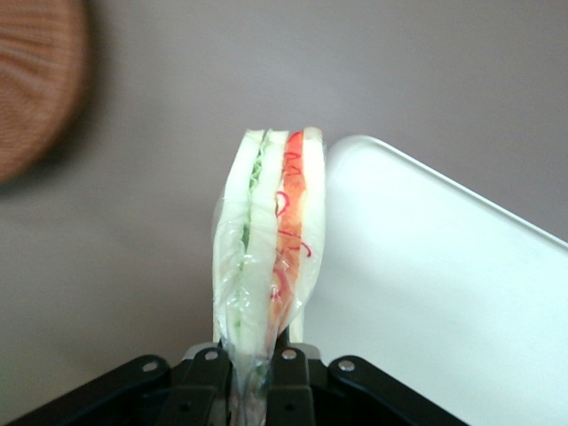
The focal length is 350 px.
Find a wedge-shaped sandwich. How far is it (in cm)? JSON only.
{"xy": [270, 257], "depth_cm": 14.3}
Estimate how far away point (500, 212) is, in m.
0.331
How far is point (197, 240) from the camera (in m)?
0.357
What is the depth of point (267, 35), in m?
0.321
